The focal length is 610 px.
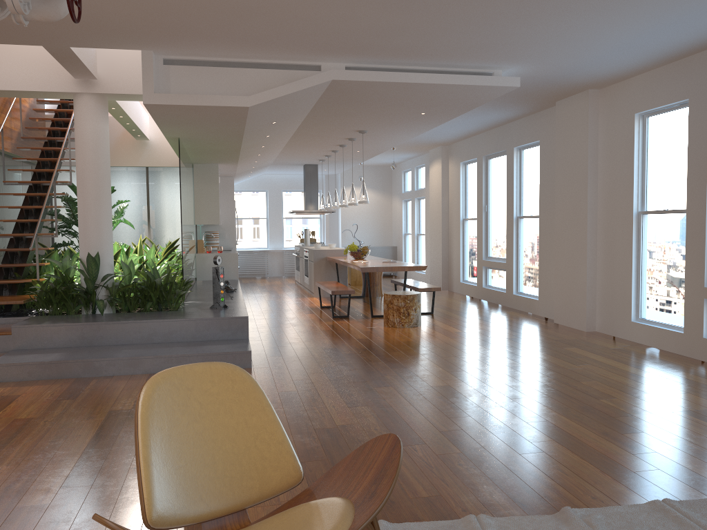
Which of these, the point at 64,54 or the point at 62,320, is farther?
the point at 62,320

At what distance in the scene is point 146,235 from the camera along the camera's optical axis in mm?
10429

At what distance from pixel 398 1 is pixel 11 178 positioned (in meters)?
6.86

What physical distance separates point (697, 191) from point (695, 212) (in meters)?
0.18

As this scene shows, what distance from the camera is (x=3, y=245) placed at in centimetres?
822

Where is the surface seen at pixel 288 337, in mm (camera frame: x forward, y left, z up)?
(6824, 727, -804)

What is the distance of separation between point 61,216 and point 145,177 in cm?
184

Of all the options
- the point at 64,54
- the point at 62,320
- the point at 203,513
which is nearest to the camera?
the point at 203,513

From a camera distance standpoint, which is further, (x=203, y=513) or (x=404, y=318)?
(x=404, y=318)

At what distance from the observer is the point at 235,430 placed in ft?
6.98

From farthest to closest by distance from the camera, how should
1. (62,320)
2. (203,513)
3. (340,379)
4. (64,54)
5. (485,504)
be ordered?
(62,320) → (64,54) → (340,379) → (485,504) → (203,513)

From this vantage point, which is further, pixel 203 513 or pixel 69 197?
pixel 69 197

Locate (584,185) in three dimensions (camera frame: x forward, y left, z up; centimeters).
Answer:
(690, -260, 89)

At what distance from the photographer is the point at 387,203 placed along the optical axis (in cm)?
1527

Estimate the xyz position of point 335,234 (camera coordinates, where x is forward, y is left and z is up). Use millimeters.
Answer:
(15497, 463, 778)

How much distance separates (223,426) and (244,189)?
13.4 m

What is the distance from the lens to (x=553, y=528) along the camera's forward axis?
8.05 ft

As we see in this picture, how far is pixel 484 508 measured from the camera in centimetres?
263

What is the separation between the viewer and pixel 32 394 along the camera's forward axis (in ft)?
15.0

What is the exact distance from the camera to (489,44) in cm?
504

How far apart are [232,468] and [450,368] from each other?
3.42m

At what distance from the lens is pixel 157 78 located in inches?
207

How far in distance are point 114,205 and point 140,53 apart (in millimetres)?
3736
